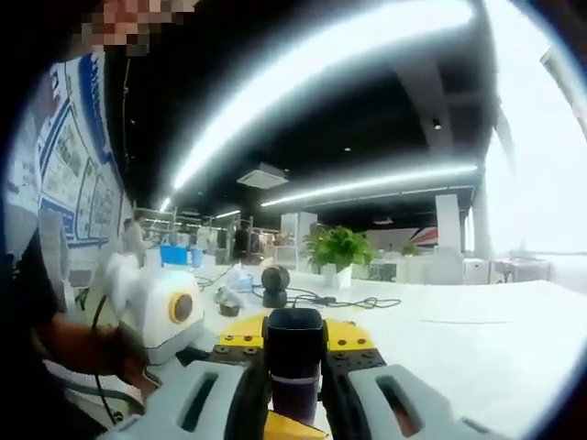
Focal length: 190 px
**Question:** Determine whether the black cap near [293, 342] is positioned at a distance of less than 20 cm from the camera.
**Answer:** Yes.

